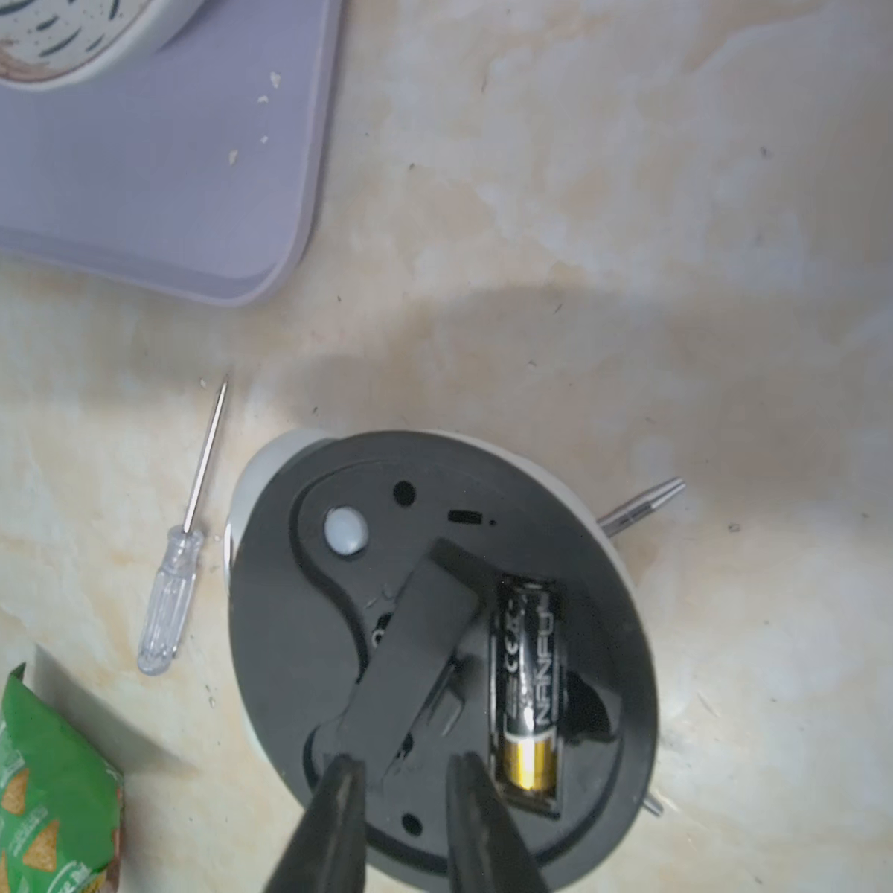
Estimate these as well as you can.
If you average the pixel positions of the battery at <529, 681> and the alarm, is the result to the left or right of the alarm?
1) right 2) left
1)
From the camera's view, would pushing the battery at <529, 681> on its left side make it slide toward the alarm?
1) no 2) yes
1)
